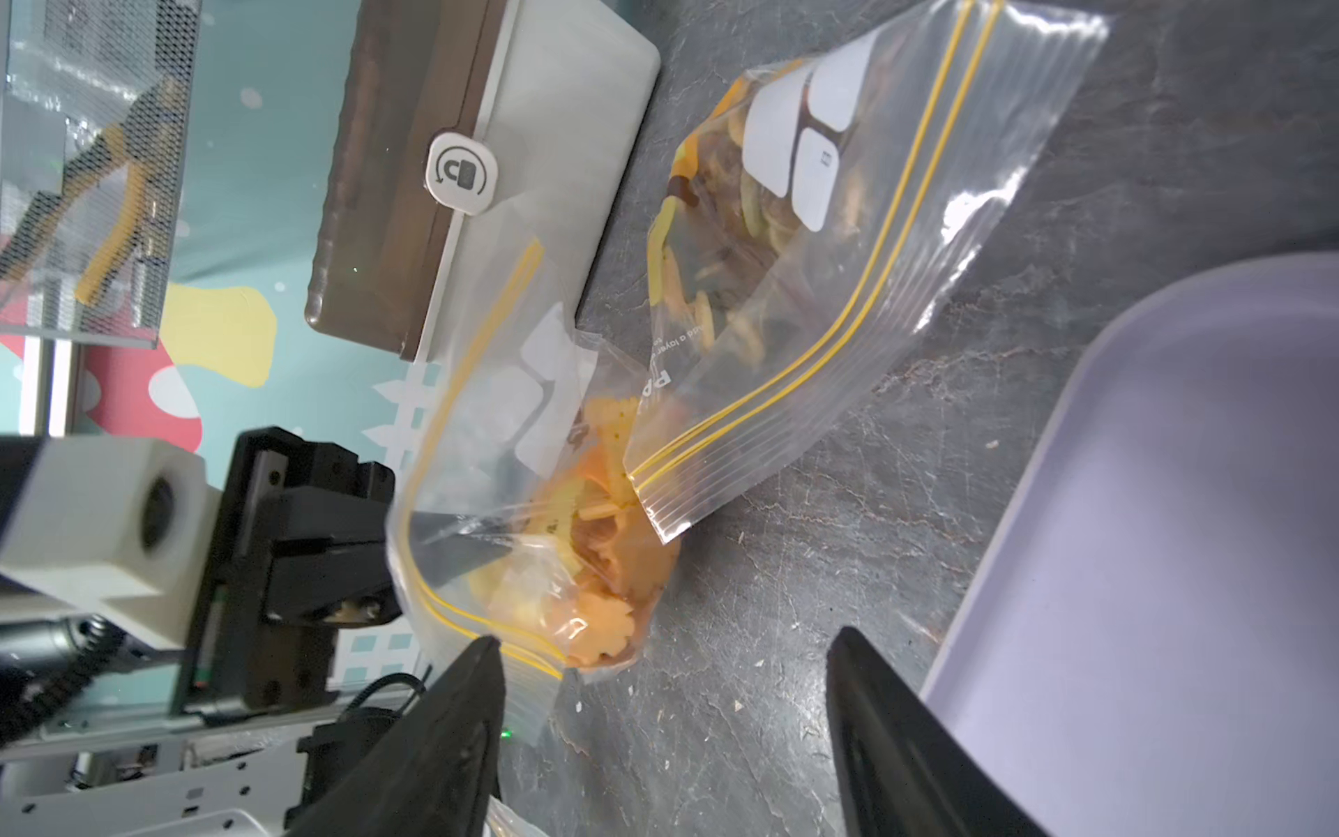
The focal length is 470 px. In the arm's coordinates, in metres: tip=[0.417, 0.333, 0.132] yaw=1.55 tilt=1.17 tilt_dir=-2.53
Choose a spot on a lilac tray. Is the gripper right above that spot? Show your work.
Lilac tray: pixel (1132, 684)
Going straight down, the gripper lands at: (935, 649)
Gap right in the picture ≈ 0.047 m
Gap up in the picture ≈ -0.005 m
Picture right, in the arm's axes = (cos(yaw), sin(yaw)) = (cos(1.55), sin(1.55)) = (0.021, 1.000)
Picture up, in the arm's axes = (-sin(yaw), cos(yaw)) = (-1.000, 0.021)
Move = gap right · picture right + gap up · picture up = 0.047 · (0.021, 1.000) + (-0.005) · (-1.000, 0.021) = (0.006, 0.047) m
Goal = tip + move = (0.417, 0.333) + (0.006, 0.047) = (0.423, 0.380) m
Length of the move = √(0.006² + 0.047²) = 0.047 m
Lined up (within 0.02 m)? 0.047 ≥ 0.02, so no
